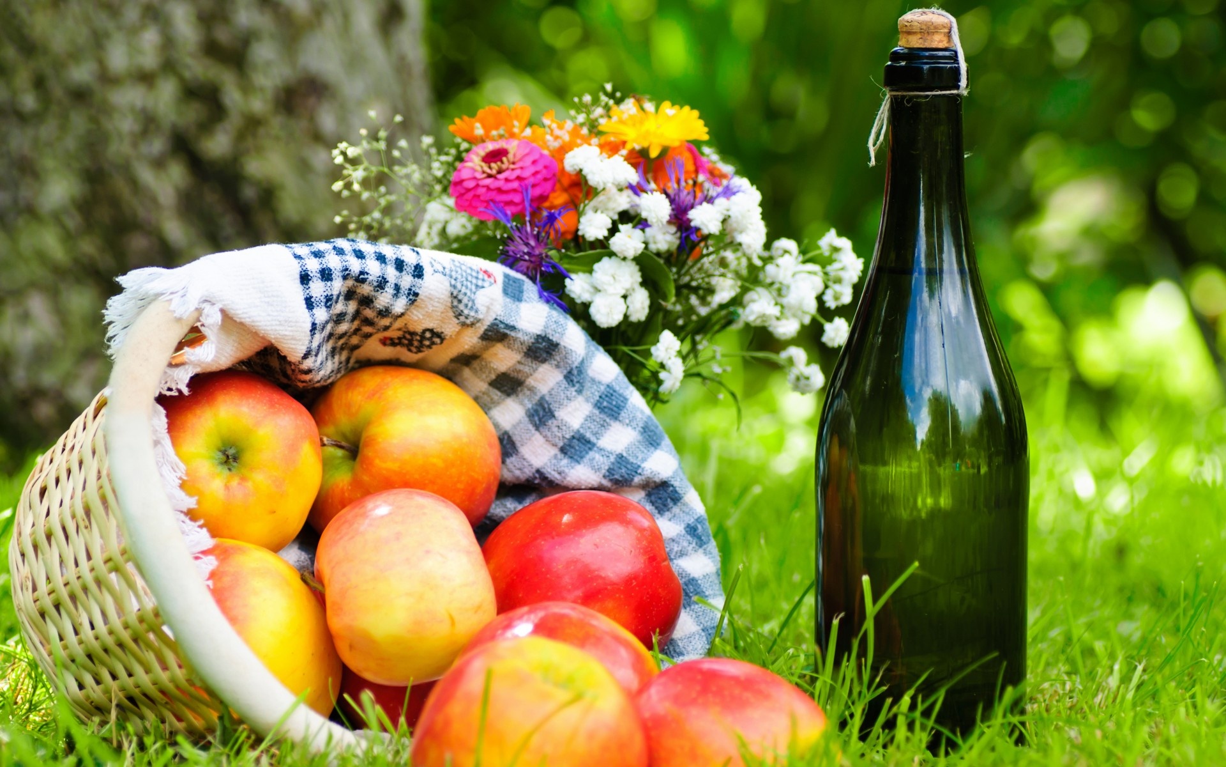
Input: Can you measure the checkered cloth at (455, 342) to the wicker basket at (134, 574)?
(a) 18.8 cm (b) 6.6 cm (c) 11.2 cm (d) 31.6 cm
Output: a
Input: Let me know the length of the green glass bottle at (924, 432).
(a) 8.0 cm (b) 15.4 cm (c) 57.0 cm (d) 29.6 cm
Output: d
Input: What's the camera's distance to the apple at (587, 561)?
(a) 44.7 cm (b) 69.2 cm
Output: b
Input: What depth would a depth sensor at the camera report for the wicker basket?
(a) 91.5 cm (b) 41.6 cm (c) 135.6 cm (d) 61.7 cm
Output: d
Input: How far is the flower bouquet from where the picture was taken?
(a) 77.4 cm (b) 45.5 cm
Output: a
